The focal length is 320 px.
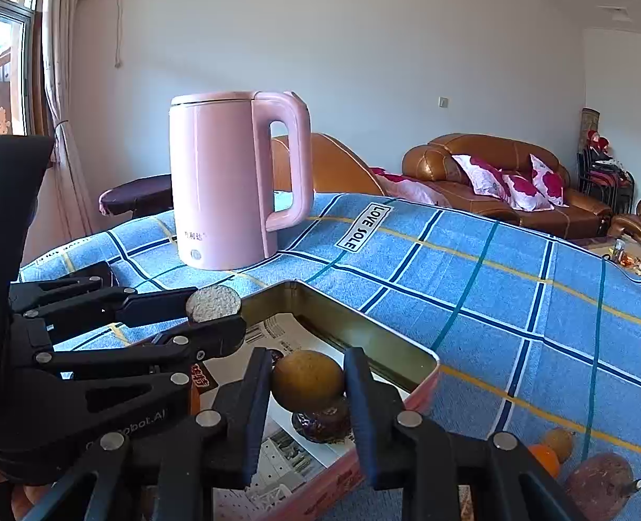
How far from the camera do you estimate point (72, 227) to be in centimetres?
158.8

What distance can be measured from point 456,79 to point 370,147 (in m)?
1.060

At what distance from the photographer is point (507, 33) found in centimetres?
219.8

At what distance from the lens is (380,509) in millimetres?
134

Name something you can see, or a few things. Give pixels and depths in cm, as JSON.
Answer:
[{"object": "round yellow-brown fruit", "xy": [307, 379], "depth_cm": 10.6}]

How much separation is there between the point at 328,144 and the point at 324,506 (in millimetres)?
1287

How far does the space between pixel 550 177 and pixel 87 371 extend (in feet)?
10.668

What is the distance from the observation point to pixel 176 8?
1542 millimetres

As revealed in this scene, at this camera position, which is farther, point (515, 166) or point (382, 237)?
point (515, 166)

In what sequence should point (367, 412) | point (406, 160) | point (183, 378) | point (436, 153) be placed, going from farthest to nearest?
point (406, 160) → point (436, 153) → point (183, 378) → point (367, 412)

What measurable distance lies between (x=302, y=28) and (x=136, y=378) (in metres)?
2.450

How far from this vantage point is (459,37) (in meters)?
2.136

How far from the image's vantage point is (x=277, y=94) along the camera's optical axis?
322 mm

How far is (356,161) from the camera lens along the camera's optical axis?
1.199 m

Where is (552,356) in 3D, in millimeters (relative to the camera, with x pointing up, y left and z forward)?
(-82, -208, 223)

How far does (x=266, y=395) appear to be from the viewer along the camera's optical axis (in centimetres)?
10.2

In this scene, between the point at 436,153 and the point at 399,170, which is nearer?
the point at 436,153

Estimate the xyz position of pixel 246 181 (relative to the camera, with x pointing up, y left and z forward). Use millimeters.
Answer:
(92, 84, 360)
